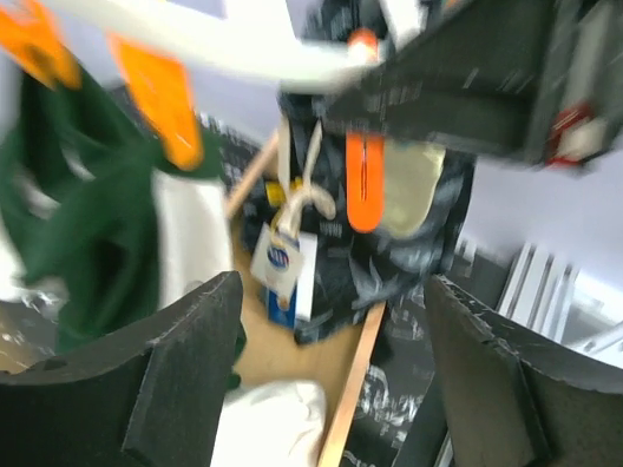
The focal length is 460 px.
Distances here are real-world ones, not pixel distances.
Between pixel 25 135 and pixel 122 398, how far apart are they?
177 mm

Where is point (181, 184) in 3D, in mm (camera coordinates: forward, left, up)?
(209, 58, 22)

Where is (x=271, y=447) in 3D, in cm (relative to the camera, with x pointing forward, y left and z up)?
(43.7, 3.7, -20.2)

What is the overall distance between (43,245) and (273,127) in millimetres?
643

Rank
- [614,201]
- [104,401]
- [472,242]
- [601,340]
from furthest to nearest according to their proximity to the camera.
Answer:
[472,242], [614,201], [601,340], [104,401]

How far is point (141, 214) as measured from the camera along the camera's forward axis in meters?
0.21

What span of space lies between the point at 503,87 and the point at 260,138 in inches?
26.21

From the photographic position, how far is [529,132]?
133 mm

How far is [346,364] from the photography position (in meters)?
0.53

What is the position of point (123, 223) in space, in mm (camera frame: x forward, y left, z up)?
(207, 83, 4)

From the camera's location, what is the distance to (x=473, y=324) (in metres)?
0.10

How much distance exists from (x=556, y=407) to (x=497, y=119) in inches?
4.45

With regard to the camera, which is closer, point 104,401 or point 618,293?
point 104,401

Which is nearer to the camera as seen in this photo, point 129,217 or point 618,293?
point 129,217

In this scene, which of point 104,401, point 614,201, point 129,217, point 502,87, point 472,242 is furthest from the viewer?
point 472,242

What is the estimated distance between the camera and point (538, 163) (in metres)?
0.14

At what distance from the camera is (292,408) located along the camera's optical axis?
455mm

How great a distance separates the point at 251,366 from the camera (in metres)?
0.52

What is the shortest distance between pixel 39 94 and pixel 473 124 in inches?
6.76

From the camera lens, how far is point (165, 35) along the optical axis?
150mm

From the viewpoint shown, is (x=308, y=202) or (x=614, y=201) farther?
(x=614, y=201)

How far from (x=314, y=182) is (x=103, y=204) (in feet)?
0.82

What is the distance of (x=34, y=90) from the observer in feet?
0.62
